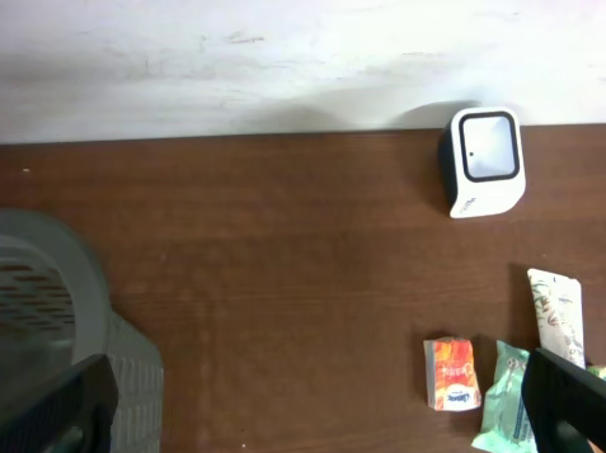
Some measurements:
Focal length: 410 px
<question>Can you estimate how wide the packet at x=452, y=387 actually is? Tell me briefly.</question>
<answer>5.4 cm, roughly.</answer>
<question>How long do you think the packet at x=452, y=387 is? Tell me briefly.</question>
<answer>I'd say 7.8 cm.</answer>
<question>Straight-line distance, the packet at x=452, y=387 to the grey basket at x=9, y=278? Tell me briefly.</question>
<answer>~42.8 cm</answer>
